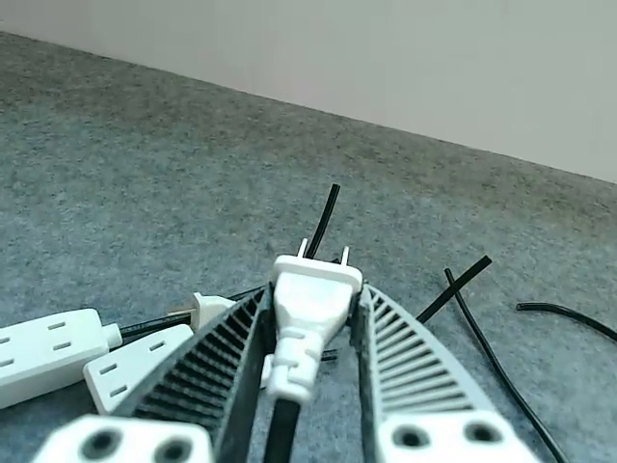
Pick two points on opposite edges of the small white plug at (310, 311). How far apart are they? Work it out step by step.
Real span ~ 3.9 cm
Opposite edges: (294, 400), (320, 262)
Apparent span = sqrt((320 - 294)**2 + (400 - 262)**2) = 140 px
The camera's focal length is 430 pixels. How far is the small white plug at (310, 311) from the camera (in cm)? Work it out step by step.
Distance = focal length * real span / apparent span = 430 * 3.9 / 140 = 12.0 cm
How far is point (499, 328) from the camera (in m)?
0.284
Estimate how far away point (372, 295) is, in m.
0.123
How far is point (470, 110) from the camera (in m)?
0.433
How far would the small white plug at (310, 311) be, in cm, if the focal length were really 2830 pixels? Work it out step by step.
Distance = focal length * real span / apparent span = 2830 * 3.9 / 140 = 78.8 cm
